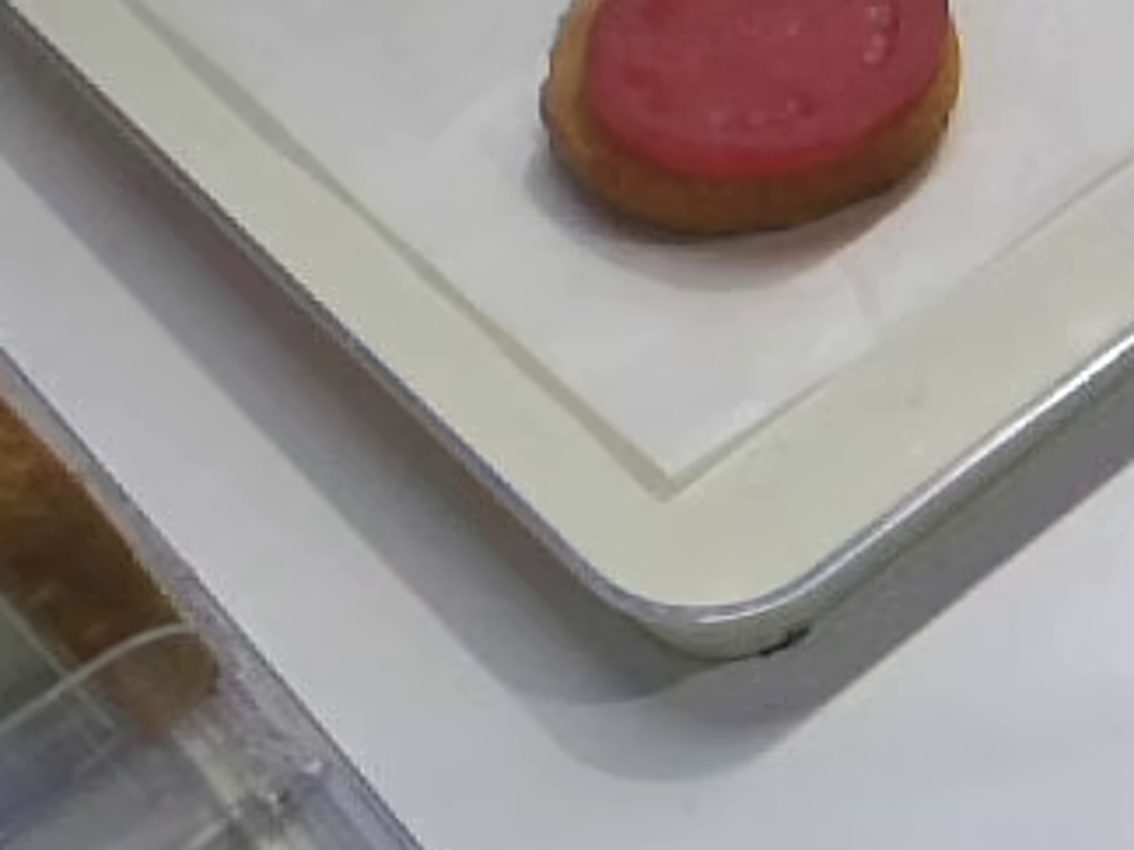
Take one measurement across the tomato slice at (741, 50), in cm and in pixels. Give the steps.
Physical size ≈ 8.0 cm
Edge pixels: (589, 50), (943, 50)
Size in pixels = 943 - 589 = 354 px
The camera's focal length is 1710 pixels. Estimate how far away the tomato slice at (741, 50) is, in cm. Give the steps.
Depth = focal length * physical size / size in pixels = 1710 * 8.0 / 354 = 38.6 cm
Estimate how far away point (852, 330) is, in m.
0.37
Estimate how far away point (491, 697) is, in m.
0.33
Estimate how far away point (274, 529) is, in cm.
36.1
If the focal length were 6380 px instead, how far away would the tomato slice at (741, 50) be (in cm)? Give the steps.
Depth = focal length * physical size / size in pixels = 6380 * 8.0 / 354 = 144.2 cm
